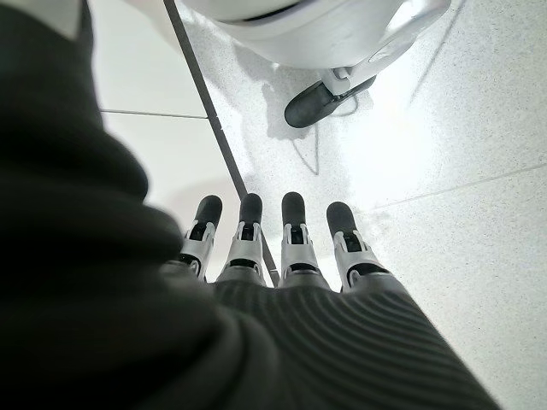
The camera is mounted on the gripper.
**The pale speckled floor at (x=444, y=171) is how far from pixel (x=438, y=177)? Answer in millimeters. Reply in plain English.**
A string stretched from pixel (x=438, y=177) to the pale speckled floor at (x=444, y=171) would measure 13 millimeters.

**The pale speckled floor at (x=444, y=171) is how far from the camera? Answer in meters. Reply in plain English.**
In camera coordinates, the pale speckled floor at (x=444, y=171) has a depth of 0.476 meters.

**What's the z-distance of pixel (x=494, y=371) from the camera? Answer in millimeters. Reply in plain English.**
From the lens, pixel (x=494, y=371) is about 521 millimeters away.

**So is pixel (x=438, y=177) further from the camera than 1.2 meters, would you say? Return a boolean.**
false

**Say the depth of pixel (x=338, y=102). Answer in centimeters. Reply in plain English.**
Along the camera's viewing axis, pixel (x=338, y=102) is 48.8 centimeters out.

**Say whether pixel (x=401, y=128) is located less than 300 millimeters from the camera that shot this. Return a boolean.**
false

